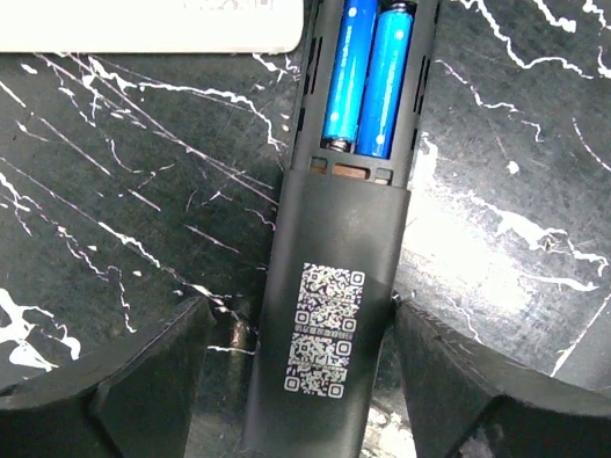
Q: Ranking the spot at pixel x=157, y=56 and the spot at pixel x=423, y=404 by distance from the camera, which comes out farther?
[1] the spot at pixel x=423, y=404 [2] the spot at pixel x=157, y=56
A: [2] the spot at pixel x=157, y=56
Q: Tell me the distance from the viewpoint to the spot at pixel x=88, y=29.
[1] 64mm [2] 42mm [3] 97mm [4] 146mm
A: [4] 146mm
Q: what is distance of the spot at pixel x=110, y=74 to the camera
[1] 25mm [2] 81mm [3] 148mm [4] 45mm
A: [3] 148mm
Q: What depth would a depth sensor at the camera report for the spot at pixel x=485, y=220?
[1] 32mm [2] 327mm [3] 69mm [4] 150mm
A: [4] 150mm
